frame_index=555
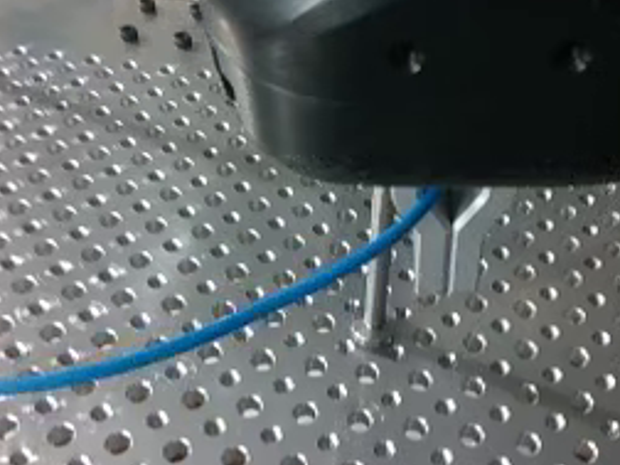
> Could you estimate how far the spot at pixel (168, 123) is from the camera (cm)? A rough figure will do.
38 cm
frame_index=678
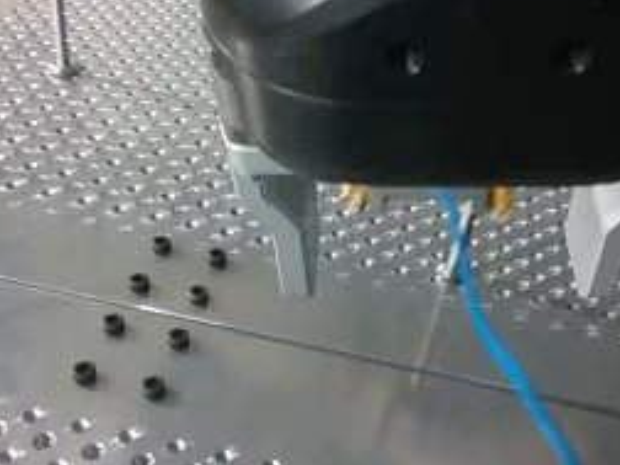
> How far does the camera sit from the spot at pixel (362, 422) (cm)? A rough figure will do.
33 cm
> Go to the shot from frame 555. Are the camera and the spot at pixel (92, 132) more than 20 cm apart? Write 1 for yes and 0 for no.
1
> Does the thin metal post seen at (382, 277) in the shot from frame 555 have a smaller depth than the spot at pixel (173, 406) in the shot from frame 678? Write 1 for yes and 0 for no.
1
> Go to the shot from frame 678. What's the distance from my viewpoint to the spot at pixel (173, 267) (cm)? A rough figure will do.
40 cm
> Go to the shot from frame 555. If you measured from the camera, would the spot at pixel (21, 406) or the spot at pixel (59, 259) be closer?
the spot at pixel (21, 406)
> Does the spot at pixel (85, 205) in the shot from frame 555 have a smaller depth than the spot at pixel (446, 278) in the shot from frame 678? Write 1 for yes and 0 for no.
1
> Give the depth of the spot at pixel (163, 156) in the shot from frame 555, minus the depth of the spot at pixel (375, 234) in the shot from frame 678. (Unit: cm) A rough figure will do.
-8 cm
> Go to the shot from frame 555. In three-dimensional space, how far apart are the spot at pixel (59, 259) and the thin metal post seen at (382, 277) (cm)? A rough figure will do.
14 cm
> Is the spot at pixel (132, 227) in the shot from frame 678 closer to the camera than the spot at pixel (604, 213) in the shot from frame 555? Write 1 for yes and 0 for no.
0
